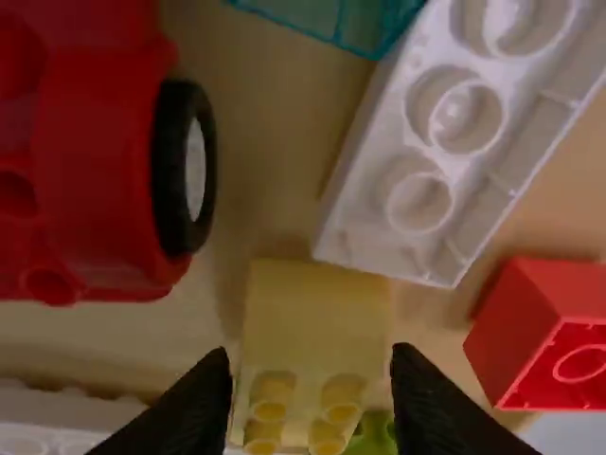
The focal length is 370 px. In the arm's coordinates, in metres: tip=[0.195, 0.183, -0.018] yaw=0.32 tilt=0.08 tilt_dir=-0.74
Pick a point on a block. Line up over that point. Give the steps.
Block: pixel (317, 323)
Going straight down, the gripper lands at: (313, 365)
Error right in the image ≈ 0.001 m
Error up in the image ≈ 0.021 m
Image right, in the arm's axes = (cos(yaw), sin(yaw)) = (cos(0.32), sin(0.32)) = (0.949, 0.315)
Image up, in the arm's axes = (-sin(yaw), cos(yaw)) = (-0.315, 0.949)
Move = error right × image right + error up × image up = 0.001 × (0.949, 0.315) + 0.021 × (-0.315, 0.949) = (-0.006, 0.020) m
Goal = tip + move = (0.195, 0.183) + (-0.006, 0.020) = (0.189, 0.203) m
Distance to move = √((-0.006)² + 0.020²) = 0.021 m
Lined up to begin with (within 0.02 m)? 0.021 ≥ 0.02, so no
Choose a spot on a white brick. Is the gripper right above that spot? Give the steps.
White brick: pixel (369, 228)
Going straight down, the gripper lands at: (313, 365)
Error right in the image ≈ 0.011 m
Error up in the image ≈ 0.040 m
Image right, in the arm's axes = (cos(yaw), sin(yaw)) = (cos(0.32), sin(0.32)) = (0.949, 0.315)
Image up, in the arm's axes = (-sin(yaw), cos(yaw)) = (-0.315, 0.949)
Move = error right × image right + error up × image up = 0.011 × (0.949, 0.315) + 0.040 × (-0.315, 0.949) = (-0.002, 0.041) m
Goal = tip + move = (0.195, 0.183) + (-0.002, 0.041) = (0.193, 0.224) m
Distance to move = √((-0.002)² + 0.041²) = 0.041 m
Lined up (within 0.02 m)? 0.041 ≥ 0.02, so no
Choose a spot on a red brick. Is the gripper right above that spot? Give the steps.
Red brick: pixel (511, 323)
Going straight down, the gripper lands at: (313, 365)
Error right in the image ≈ 0.045 m
Error up in the image ≈ 0.016 m
Image right, in the arm's axes = (cos(yaw), sin(yaw)) = (cos(0.32), sin(0.32)) = (0.949, 0.315)
Image up, in the arm's axes = (-sin(yaw), cos(yaw)) = (-0.315, 0.949)
Move = error right × image right + error up × image up = 0.045 × (0.949, 0.315) + 0.016 × (-0.315, 0.949) = (0.038, 0.029) m
Goal = tip + move = (0.195, 0.183) + (0.038, 0.029) = (0.233, 0.212) m
Distance to move = √(0.038² + 0.029²) = 0.048 m
Lined up (within 0.02 m)? 0.048 ≥ 0.02, so no
